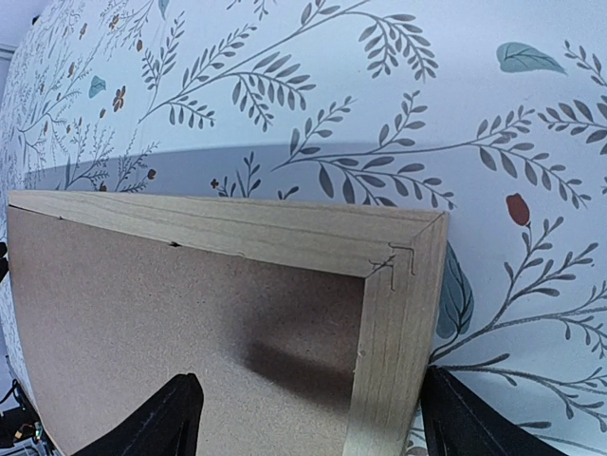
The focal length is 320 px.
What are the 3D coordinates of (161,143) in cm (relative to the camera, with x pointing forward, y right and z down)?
(15.1, -7.3, -4.2)

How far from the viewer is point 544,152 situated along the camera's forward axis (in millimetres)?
76

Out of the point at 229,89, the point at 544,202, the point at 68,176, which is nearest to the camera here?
the point at 544,202

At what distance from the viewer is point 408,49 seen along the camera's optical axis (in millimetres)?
94

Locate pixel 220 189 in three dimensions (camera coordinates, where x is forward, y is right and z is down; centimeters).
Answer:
(13.3, -3.6, -1.5)

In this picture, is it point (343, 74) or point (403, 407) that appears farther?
point (343, 74)

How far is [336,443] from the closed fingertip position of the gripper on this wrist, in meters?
0.031

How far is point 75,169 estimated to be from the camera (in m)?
0.206

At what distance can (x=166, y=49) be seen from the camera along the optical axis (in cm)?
15.0

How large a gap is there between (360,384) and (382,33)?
0.115 meters

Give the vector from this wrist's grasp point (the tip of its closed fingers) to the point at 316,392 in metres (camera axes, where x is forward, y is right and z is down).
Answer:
(0.011, 0.003, 0.006)

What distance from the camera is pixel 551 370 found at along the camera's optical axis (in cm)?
7.5

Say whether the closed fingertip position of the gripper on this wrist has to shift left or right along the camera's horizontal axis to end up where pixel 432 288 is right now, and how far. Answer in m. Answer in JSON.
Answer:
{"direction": "right", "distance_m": 0.032}

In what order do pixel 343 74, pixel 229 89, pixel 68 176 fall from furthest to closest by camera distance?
1. pixel 68 176
2. pixel 229 89
3. pixel 343 74

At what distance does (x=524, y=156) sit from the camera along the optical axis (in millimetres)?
79

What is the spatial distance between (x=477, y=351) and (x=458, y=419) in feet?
0.090

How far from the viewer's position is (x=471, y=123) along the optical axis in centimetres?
8.6

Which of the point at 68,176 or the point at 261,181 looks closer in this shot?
the point at 261,181

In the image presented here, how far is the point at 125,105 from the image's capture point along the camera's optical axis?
0.554 feet

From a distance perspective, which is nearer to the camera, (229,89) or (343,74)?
(343,74)

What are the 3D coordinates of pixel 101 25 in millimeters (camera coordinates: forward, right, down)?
(195, -168, -166)

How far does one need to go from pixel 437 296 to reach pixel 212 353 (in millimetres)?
91

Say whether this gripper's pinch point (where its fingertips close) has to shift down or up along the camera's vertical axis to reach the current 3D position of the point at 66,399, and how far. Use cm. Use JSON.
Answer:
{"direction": "down", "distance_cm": 10.3}

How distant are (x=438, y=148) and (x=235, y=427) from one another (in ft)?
0.442

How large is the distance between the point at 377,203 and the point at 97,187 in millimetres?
185

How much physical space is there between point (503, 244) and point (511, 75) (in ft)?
0.173

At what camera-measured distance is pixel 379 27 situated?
0.320ft
